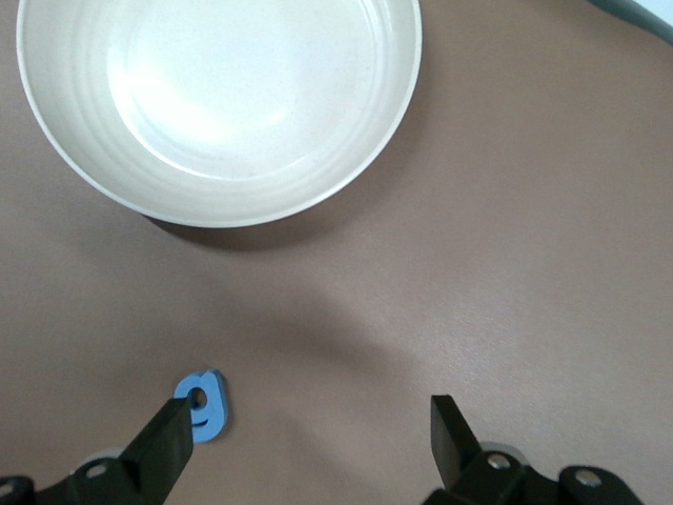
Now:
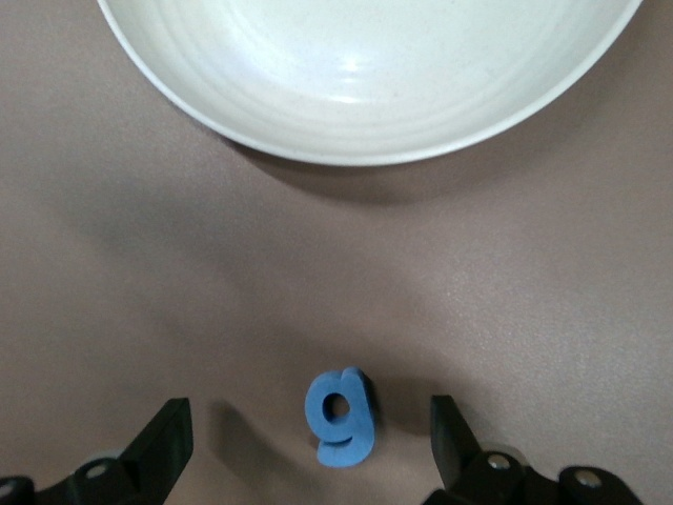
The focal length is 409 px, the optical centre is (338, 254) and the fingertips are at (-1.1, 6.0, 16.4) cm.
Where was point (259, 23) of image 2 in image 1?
[154, 117]
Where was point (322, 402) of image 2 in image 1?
[187, 393]
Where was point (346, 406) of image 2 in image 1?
[204, 397]
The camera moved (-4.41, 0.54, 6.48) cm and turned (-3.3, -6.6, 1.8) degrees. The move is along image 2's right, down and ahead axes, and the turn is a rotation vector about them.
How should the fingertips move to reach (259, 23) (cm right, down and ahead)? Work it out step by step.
Same point in image 1: (154, 117)
Lens distortion: small
With the camera's turn undone = (154, 117) rotated by (3.3, 6.6, -1.8) degrees = (201, 102)
Shift in y = 102 - 23 = 79 px
Pixels from centre = 102 - 254 = -152 px
Depth = (focal length × move down - pixels from centre × move ahead) / shift = (409 × 0.54 - (-152) × 6.48) / 79 = (220.86 - (-984.96)) / 79 = 1205.82 / 79 = 15.3 cm
Right of the camera = (x - centre x) × depth / focal length = (259 - 338) × 15.3 / 409 = -3.0 cm
Down from the camera = (y - centre y) × depth / focal length = (23 - 254) × 15.3 / 409 = -8.6 cm
Offset = (right, down, depth) - fingertips = (-3.0, -8.6, 15.3) - (-1.1, 6.0, 16.4) = (-1.9, -14.6, -1.1) cm
Would the fingertips close on that exact spot? no
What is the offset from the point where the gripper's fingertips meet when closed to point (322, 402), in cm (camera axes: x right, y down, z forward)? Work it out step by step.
Same point in image 1: (187, 393)
Lens distortion: small
With the camera's turn undone = (187, 393) rotated by (3.3, 6.6, -1.8) degrees = (244, 367)
Shift in x = 244 - 322 = -78 px
Pixels from centre = 244 - 338 = -94 px
Depth = (focal length × move right - pixels from centre × move ahead) / shift = (409 × (-4.41) - (-94) × 6.48) / (-78) = (-1803.69 - (-609.12)) / (-78) = -1194.57 / (-78) = 15.3 cm
Right of the camera = (x - centre x) × depth / focal length = (322 - 338) × 15.3 / 409 = -0.6 cm
Down from the camera = (y - centre y) × depth / focal length = (402 - 254) × 15.3 / 409 = 5.5 cm
Offset = (right, down, depth) - fingertips = (-0.6, 5.5, 15.3) - (-1.1, 6.0, 16.4) = (0.5, -0.5, -1.1) cm
Would the fingertips close on that exact spot? yes
